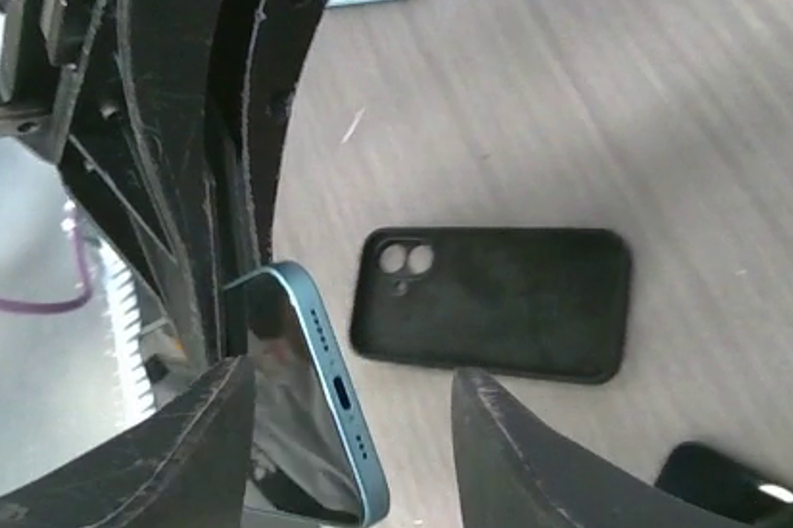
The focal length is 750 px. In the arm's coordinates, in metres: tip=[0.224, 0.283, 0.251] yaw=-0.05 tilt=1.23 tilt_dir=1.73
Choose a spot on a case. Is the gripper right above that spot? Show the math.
Case: pixel (496, 306)
Going straight down, the gripper lands at: (619, 460)
Offset right in the picture ≈ -0.054 m
Offset up in the picture ≈ 0.079 m
Picture right, in the arm's axes = (cos(yaw), sin(yaw)) = (cos(-0.05), sin(-0.05)) = (0.999, -0.050)
Picture up, in the arm's axes = (-sin(yaw), cos(yaw)) = (0.050, 0.999)
Move = offset right × picture right + offset up × picture up = -0.054 × (0.999, -0.050) + 0.079 × (0.050, 0.999) = (-0.050, 0.082) m
Target = tip + move = (0.224, 0.283) + (-0.050, 0.082) = (0.174, 0.365) m
Distance to move = √((-0.050)² + 0.082²) = 0.096 m
Lined up (within 0.02 m)? 0.096 ≥ 0.02, so no
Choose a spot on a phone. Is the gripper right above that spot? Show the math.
Phone: pixel (313, 406)
Going straight down, the gripper lands at: (619, 460)
Offset right in the picture ≈ -0.029 m
Offset up in the picture ≈ 0.000 m
Picture right, in the arm's axes = (cos(yaw), sin(yaw)) = (cos(-0.05), sin(-0.05)) = (0.999, -0.050)
Picture up, in the arm's axes = (-sin(yaw), cos(yaw)) = (0.050, 0.999)
Move = offset right × picture right + offset up × picture up = -0.029 × (0.999, -0.050) + 0.000 × (0.050, 0.999) = (-0.029, 0.001) m
Target = tip + move = (0.224, 0.283) + (-0.029, 0.001) = (0.195, 0.284) m
Distance to move = √((-0.029)² + 0.001²) = 0.029 m
Lined up (within 0.02 m)? 0.029 ≥ 0.02, so no
